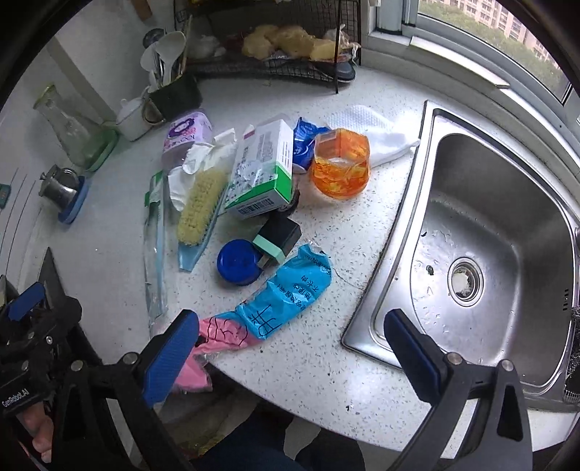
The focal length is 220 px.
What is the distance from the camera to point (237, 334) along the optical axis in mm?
183

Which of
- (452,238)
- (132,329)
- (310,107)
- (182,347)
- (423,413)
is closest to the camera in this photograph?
(182,347)

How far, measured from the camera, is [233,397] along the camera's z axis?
816 millimetres

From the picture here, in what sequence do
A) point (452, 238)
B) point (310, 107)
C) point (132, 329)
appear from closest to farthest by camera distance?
point (132, 329) < point (310, 107) < point (452, 238)

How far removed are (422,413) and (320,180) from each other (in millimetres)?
257

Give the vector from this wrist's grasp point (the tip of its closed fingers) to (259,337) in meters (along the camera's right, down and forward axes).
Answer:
(-0.029, 0.042, 0.048)

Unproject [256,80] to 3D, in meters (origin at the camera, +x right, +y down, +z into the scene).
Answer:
(-0.071, -0.337, 0.350)

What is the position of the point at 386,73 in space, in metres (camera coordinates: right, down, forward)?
(0.195, -0.354, 0.316)

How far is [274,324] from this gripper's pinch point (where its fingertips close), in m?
0.06

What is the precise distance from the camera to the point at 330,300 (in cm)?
19.6

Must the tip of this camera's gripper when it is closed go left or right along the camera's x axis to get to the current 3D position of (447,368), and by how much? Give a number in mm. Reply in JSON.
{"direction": "right", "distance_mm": 57}

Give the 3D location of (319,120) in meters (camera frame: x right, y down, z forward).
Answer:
(0.040, -0.181, 0.280)

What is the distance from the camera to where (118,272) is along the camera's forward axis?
0.796 feet

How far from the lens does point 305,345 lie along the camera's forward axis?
0.18 metres

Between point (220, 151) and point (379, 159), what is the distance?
0.614 feet

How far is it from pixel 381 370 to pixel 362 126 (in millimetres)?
283

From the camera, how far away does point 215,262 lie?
0.23m

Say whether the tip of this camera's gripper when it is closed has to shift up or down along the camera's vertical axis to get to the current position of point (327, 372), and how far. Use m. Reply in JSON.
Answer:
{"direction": "down", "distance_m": 0.077}

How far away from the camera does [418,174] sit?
225 mm

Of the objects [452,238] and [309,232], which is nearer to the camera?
[309,232]

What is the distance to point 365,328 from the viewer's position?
17.9 centimetres

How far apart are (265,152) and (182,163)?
0.12 m

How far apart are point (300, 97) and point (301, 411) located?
0.42m

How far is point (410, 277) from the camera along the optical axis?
0.19 metres

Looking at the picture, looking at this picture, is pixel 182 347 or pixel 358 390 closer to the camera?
pixel 182 347

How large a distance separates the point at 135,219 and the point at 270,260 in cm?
22.6

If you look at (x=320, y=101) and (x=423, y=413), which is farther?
(x=320, y=101)
